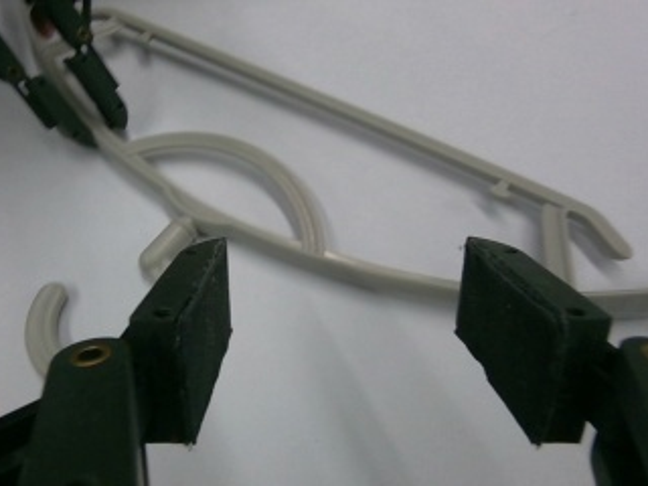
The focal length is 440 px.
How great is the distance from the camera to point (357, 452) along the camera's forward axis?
152 millimetres

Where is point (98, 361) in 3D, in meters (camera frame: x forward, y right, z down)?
(0.062, -0.032, 0.017)

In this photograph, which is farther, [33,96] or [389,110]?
[389,110]

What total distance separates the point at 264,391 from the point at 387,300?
0.203ft

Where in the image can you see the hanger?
(365,122)

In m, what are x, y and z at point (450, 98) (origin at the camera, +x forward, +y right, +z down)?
(0.257, 0.073, -0.084)

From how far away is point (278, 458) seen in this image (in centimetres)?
15.0

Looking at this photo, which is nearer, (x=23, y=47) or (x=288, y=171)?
(x=288, y=171)

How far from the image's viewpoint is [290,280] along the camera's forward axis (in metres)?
0.188

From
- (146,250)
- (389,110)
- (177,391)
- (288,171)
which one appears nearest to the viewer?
(177,391)

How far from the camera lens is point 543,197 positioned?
0.696 feet

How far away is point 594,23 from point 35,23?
346mm

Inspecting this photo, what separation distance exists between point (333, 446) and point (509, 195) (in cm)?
14.2

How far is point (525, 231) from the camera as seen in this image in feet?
0.678

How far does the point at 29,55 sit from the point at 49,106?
0.287ft

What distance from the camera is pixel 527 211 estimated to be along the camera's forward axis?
0.213 m

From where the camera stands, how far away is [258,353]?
6.69 inches

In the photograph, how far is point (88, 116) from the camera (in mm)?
234
